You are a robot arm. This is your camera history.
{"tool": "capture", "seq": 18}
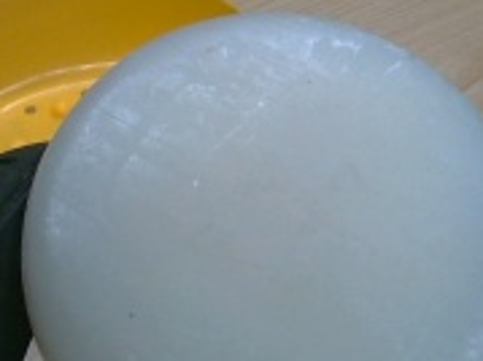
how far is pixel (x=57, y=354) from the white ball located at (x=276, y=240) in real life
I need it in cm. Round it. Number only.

3

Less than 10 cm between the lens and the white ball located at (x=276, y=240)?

yep

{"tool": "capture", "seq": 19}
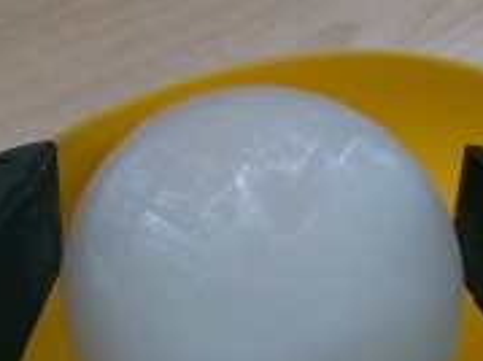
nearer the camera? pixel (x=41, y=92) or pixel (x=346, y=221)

pixel (x=346, y=221)

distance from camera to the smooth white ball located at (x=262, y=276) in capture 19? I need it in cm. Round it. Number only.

7

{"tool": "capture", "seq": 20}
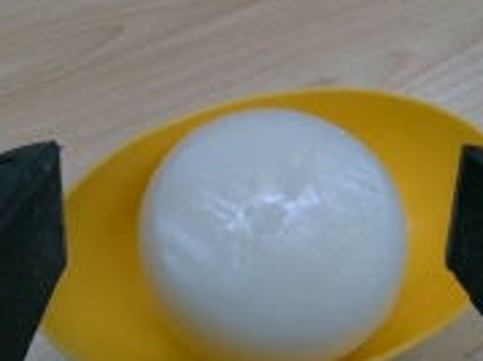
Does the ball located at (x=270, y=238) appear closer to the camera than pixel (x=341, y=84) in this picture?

yep

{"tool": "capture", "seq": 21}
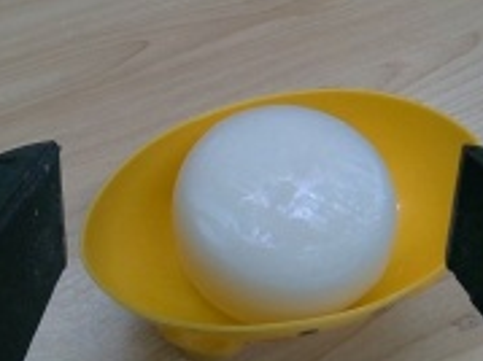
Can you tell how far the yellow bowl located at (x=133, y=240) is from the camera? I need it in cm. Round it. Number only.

18

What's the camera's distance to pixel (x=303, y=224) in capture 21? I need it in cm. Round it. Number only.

16

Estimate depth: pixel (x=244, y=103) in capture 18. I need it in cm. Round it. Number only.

8

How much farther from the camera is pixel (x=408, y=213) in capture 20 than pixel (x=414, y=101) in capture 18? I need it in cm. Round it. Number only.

9

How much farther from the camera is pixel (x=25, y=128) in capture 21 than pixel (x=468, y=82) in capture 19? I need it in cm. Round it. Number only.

13

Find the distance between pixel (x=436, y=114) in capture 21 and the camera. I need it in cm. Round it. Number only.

20

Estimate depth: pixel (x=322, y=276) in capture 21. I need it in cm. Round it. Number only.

16

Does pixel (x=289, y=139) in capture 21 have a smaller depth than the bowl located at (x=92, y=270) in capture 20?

nope

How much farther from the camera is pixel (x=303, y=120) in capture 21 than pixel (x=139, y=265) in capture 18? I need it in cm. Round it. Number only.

11

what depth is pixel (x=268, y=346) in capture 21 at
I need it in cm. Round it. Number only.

21

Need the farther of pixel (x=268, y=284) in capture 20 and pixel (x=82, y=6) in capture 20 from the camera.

pixel (x=82, y=6) in capture 20

